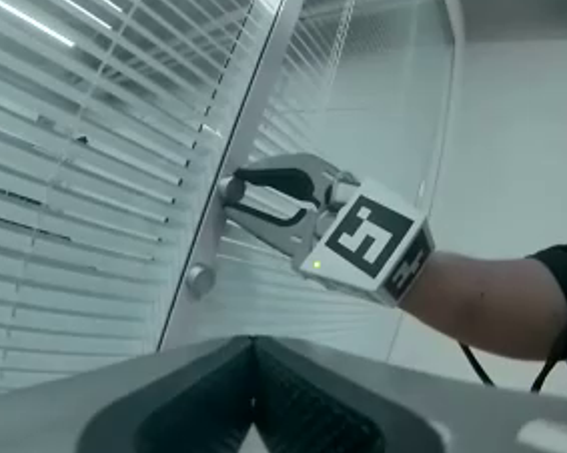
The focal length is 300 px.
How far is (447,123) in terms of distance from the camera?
3.191ft

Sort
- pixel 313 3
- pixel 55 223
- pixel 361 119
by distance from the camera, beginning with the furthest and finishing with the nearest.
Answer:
1. pixel 361 119
2. pixel 313 3
3. pixel 55 223

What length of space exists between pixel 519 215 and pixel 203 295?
1.028 m

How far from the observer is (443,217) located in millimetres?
975

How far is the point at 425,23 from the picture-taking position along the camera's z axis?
739mm

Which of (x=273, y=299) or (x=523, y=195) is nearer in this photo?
(x=273, y=299)

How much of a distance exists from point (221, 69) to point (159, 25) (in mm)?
90

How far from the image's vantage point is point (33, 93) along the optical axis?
19.3cm

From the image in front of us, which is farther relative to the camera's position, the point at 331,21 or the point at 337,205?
the point at 331,21

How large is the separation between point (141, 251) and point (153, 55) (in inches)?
8.31

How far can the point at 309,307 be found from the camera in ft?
1.776

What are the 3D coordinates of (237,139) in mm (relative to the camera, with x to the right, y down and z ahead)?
(-55, -104, 346)

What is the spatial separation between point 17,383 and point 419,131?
3.154 feet

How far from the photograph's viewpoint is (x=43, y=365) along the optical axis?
0.240 meters

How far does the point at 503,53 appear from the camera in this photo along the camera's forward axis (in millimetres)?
1020

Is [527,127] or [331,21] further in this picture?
[527,127]

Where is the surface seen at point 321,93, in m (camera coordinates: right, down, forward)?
(0.063, -0.213, 0.455)

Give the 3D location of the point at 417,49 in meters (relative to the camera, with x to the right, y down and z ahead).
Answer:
(0.376, -0.475, 0.713)

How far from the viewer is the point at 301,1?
37.6 cm

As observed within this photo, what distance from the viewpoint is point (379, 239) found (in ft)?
0.719

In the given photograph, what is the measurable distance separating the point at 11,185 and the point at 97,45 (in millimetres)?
151

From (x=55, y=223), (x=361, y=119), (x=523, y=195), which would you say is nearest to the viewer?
(x=55, y=223)

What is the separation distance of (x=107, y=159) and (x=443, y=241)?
998 mm
